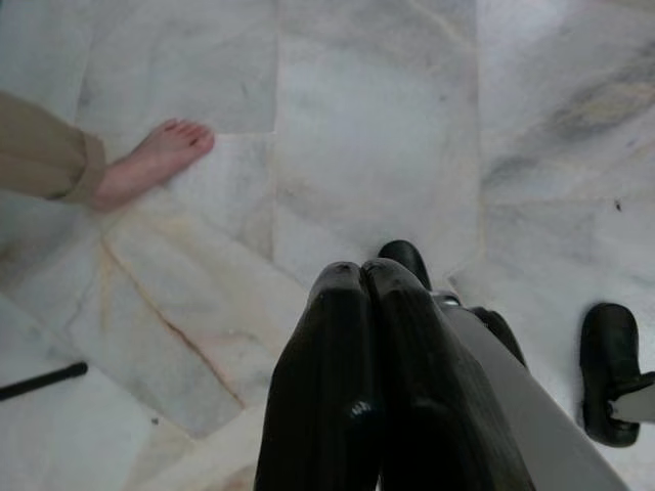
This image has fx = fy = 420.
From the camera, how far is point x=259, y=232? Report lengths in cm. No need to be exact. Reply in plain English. Roughly 68 cm from the viewpoint.
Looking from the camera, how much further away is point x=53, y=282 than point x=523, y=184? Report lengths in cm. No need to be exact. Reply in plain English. Approximately 13 cm.
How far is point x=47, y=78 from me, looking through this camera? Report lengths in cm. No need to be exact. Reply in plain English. It's about 80 cm away.
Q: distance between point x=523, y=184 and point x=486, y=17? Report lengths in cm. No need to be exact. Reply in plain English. Roughly 27 cm in a straight line.
